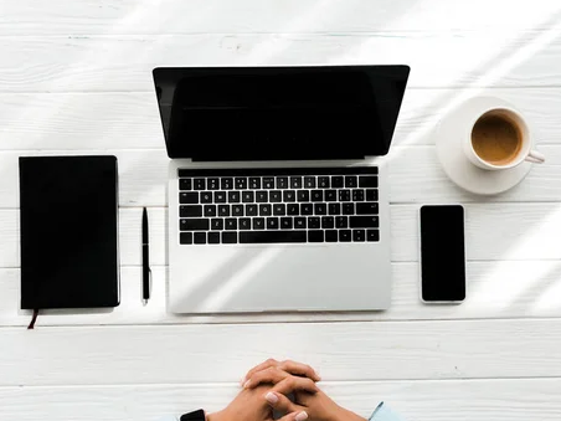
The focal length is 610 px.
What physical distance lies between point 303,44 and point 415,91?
21 cm

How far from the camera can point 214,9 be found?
3.42 ft

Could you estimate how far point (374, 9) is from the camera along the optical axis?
105 centimetres

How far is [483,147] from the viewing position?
99cm

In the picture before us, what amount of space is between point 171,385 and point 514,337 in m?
0.58

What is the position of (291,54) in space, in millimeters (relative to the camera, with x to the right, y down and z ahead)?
(18, -263, 1042)

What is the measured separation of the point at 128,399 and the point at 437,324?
1.73ft

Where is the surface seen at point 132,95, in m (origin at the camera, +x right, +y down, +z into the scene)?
(-0.25, -0.19, 1.03)

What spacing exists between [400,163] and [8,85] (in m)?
0.67

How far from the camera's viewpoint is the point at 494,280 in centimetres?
104

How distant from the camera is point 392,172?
3.42 ft

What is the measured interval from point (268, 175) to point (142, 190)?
0.70 feet

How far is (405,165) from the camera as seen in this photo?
1042mm

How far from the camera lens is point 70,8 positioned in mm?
1040

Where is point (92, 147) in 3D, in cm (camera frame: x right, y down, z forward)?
(-31, -11, 103)

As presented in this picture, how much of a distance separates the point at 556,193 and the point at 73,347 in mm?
851

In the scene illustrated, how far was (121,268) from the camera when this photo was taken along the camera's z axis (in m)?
1.02

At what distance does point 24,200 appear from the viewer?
997 mm
